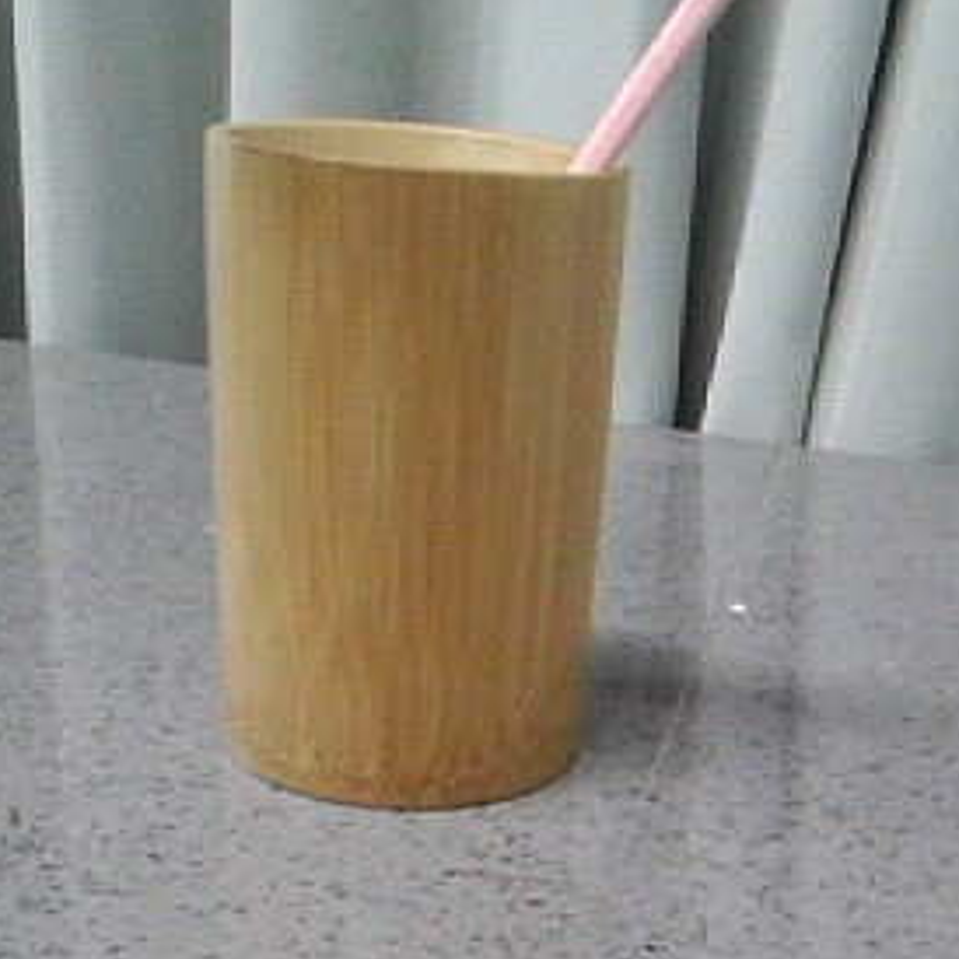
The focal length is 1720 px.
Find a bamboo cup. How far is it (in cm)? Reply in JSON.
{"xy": [414, 460], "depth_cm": 32.2}
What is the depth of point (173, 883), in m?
0.319
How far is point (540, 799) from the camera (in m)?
0.364
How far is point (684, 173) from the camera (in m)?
0.654
